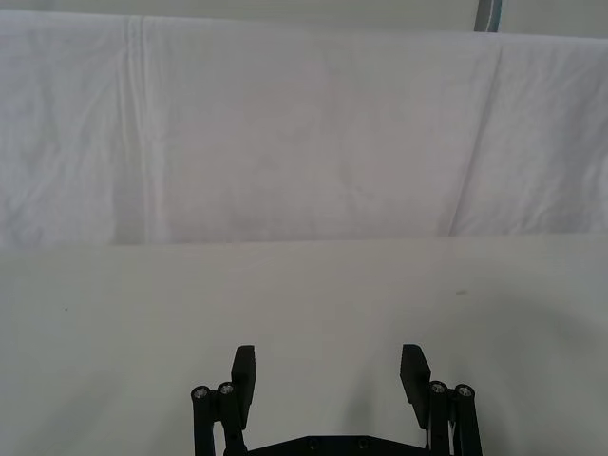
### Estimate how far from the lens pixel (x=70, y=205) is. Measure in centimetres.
56.0 cm or so.

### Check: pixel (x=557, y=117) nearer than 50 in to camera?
yes

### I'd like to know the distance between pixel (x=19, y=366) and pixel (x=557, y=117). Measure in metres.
Around 0.761 m, point to point.

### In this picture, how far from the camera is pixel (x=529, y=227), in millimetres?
I'd say 677 mm.

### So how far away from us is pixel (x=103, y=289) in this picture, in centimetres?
Somewhere near 45.1 cm.

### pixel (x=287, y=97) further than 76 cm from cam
no

